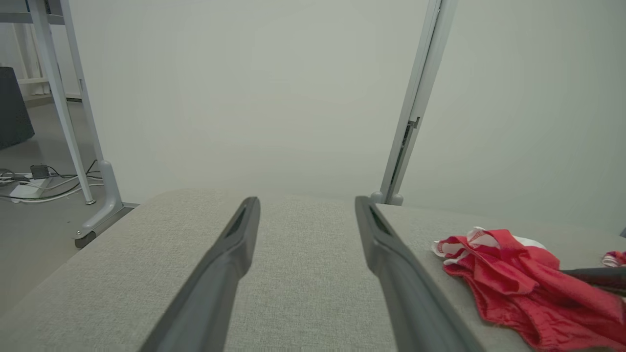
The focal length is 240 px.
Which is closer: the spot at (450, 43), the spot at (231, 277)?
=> the spot at (231, 277)
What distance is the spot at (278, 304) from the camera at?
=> 9.9 inches
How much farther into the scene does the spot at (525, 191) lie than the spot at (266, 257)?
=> 19.6 inches
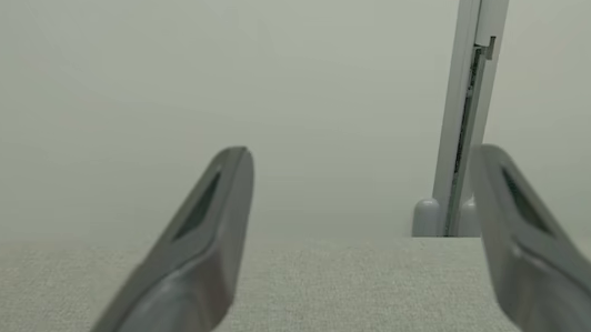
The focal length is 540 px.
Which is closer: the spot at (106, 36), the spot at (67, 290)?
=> the spot at (67, 290)
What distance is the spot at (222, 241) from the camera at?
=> 3.4 inches
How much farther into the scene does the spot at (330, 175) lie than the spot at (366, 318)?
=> 16.7 inches
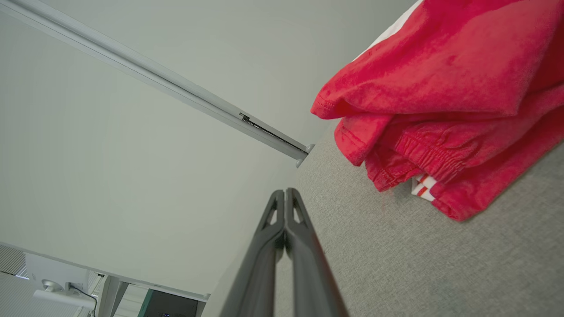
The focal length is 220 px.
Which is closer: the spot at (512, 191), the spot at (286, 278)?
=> the spot at (512, 191)
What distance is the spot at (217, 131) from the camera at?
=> 29.3 inches
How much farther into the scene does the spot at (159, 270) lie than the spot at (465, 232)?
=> 35.1 inches
